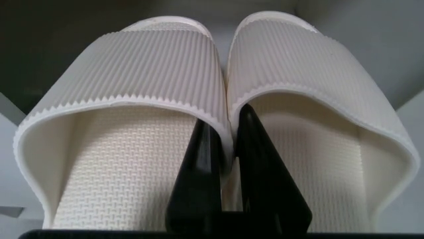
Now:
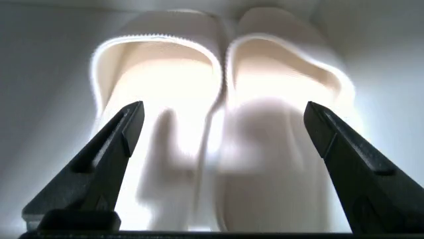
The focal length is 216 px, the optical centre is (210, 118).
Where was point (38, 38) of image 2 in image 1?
[121, 12]
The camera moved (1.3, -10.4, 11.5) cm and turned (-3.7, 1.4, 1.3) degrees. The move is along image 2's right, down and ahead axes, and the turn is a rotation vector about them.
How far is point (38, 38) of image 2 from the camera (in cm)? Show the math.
Same point in image 1: (121, 12)
Lens distortion: small
With the camera's turn undone = (121, 12) rotated by (3.7, -1.4, -1.3) degrees = (109, -5)
Disparity in x = 109 − 38 = 71 px
Pixels from centre = 109 − 210 = -101 px
Depth = (focal length × move right − pixels from centre × move ahead) / disparity = (216 × 1.3 − (-101) × 11.5) / 71 = (280.8 − (-1161.5)) / 71 = 1442.3 / 71 = 20.3 cm
